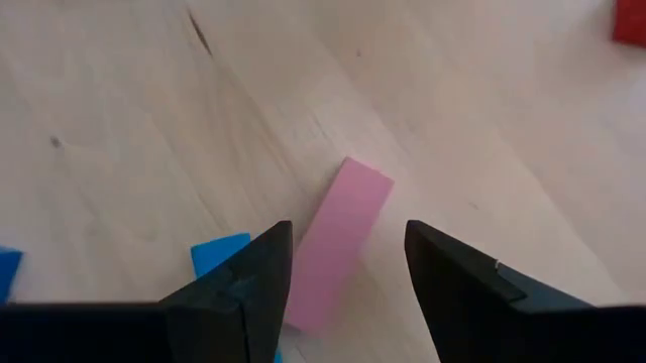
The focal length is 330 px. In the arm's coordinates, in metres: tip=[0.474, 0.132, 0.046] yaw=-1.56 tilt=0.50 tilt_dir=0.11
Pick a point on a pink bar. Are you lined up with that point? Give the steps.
Pink bar: pixel (338, 240)
Going straight down, the gripper lands at: (350, 235)
Offset right in the image ≈ -0.005 m
Offset up in the image ≈ -0.002 m
Image right, in the arm's axes = (cos(yaw), sin(yaw)) = (cos(-1.56), sin(-1.56)) = (0.011, -1.000)
Image up, in the arm's axes = (-sin(yaw), cos(yaw)) = (1.000, 0.011)
Move = offset right · image right + offset up · image up = -0.005 · (0.011, -1.000) + (-0.002) · (1.000, 0.011) = (-0.002, 0.005) m
Target = tip + move = (0.474, 0.132) + (-0.002, 0.005) = (0.472, 0.137) m
Length of the move = √((-0.002)² + 0.005²) = 0.005 m
Lined up (within 0.02 m)? 0.005 < 0.02, so yes
